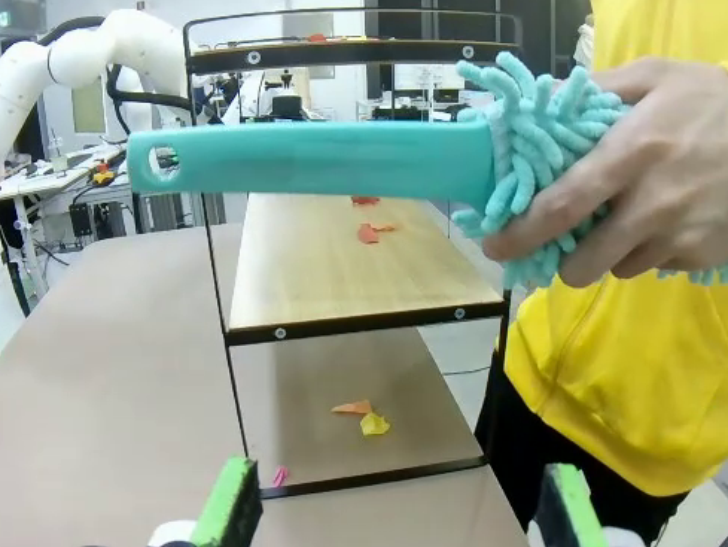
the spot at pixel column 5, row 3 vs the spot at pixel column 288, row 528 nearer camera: spot at pixel column 288, row 528
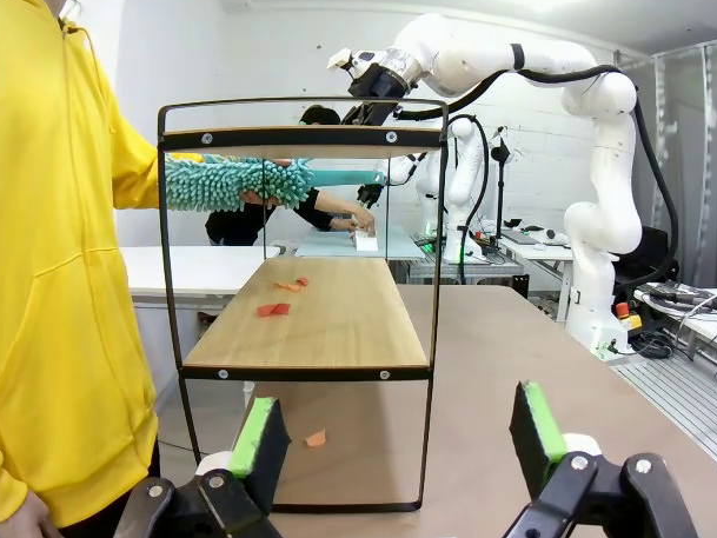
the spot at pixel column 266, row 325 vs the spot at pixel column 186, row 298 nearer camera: spot at pixel column 266, row 325
